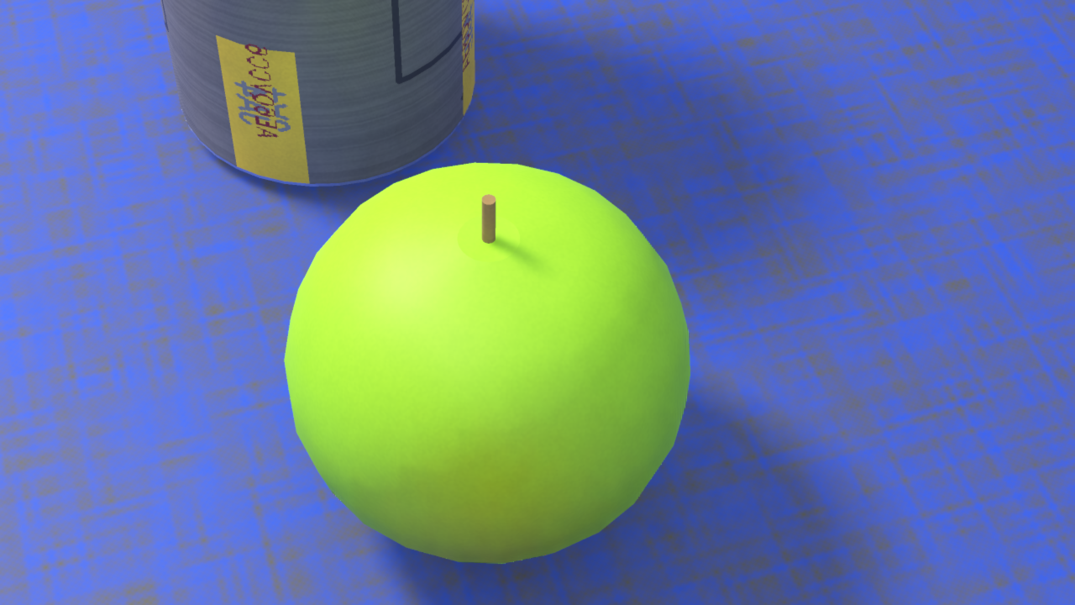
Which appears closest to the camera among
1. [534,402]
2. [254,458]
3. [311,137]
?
[534,402]

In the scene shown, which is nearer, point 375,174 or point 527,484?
point 527,484

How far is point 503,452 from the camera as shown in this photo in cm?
30.0

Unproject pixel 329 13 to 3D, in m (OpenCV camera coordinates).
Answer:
(-0.045, -0.062, 0.368)

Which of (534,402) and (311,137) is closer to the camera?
(534,402)

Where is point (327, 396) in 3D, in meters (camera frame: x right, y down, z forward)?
(-0.038, 0.017, 0.309)

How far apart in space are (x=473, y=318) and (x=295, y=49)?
0.104m

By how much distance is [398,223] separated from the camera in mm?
314

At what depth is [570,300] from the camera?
11.95 inches

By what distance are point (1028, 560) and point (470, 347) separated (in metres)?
0.132

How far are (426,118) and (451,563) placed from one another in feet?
0.370

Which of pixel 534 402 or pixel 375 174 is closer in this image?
pixel 534 402

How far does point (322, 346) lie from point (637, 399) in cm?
5.8

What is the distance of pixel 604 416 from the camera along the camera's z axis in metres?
0.304

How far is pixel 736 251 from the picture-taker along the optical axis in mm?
404

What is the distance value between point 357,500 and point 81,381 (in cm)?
9.1

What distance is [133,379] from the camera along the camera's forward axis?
37.6 centimetres

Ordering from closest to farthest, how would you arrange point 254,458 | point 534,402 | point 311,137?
1. point 534,402
2. point 254,458
3. point 311,137

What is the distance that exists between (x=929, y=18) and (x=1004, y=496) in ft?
0.496

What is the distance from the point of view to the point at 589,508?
314mm

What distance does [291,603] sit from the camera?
0.342 meters

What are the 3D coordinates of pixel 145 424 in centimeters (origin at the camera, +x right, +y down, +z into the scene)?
(-8.4, 2.6, 36.8)

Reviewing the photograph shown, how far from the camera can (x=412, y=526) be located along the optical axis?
31.4cm
